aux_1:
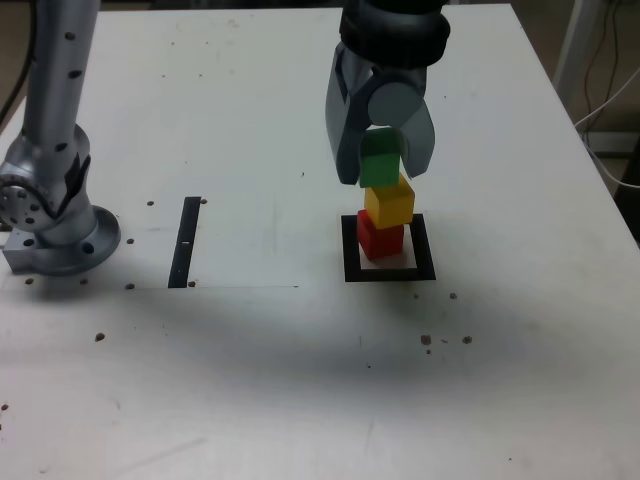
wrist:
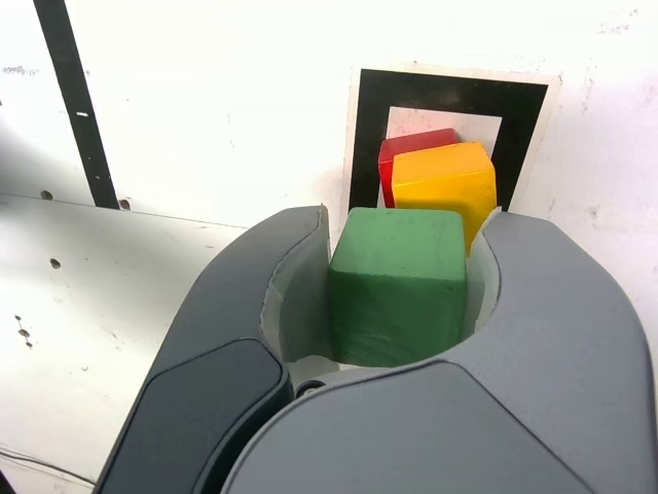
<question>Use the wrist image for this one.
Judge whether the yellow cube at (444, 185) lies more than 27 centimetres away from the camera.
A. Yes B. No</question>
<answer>B.</answer>
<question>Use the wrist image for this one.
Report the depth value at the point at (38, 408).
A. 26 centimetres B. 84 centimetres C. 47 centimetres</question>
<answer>C.</answer>
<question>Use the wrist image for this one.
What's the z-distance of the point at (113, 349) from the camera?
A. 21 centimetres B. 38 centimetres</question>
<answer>B.</answer>
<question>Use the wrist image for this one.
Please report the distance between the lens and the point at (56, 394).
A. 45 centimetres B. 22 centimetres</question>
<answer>A.</answer>
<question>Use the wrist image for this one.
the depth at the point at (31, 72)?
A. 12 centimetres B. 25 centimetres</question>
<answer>B.</answer>
